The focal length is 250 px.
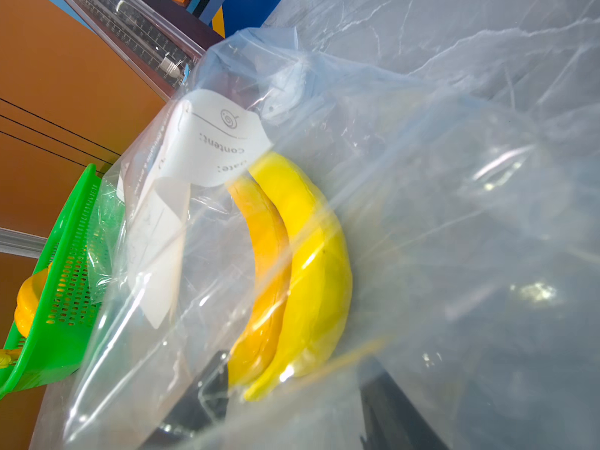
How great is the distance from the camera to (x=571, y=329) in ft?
0.32

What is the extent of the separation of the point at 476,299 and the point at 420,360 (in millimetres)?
38

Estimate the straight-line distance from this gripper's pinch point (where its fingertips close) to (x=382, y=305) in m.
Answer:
0.07

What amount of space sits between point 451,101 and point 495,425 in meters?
0.15

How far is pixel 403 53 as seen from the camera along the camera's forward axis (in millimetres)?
190

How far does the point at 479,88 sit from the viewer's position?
14.6cm

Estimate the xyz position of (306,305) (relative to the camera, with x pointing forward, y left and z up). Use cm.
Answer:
(13.0, -0.3, -3.8)

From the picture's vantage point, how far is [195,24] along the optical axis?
304mm

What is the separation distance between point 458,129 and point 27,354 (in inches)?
20.74

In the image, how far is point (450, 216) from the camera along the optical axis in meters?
0.14

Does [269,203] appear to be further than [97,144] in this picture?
No

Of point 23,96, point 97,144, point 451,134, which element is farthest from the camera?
point 97,144

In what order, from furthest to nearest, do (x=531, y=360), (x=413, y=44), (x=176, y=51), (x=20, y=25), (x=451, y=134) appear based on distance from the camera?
(x=20, y=25)
(x=176, y=51)
(x=413, y=44)
(x=451, y=134)
(x=531, y=360)

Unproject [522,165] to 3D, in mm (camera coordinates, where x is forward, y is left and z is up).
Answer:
(123, -106, 26)

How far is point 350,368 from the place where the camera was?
147 millimetres

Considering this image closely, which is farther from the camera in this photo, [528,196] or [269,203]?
[269,203]

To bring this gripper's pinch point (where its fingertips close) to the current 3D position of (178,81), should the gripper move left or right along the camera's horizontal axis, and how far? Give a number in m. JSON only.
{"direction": "left", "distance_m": 0.146}

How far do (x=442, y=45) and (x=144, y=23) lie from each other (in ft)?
0.94

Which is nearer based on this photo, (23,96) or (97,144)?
(23,96)

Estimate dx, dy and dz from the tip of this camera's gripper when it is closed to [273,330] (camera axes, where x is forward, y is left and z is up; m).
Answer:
(0.034, 0.012, -0.002)

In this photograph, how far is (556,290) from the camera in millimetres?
104

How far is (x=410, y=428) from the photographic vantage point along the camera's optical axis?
6.2 centimetres

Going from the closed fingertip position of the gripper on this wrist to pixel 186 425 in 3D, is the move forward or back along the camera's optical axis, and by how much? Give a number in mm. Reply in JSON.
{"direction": "back", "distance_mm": 33}

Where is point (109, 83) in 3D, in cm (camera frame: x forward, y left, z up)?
(44.5, 34.8, 24.1)

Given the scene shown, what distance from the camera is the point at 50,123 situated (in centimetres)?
47.4

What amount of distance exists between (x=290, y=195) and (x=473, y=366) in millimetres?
121

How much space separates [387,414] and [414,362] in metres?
0.07
